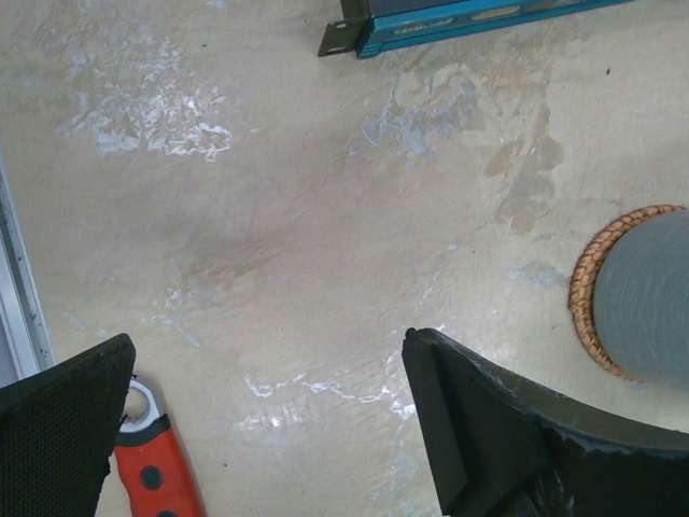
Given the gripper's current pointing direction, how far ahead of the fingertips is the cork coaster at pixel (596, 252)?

Something like 0.106 m.

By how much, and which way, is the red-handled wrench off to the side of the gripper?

Maybe 0.072 m to the left.

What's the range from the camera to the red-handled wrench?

I'd say 0.252 m.

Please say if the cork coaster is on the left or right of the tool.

Right, judging by the image.

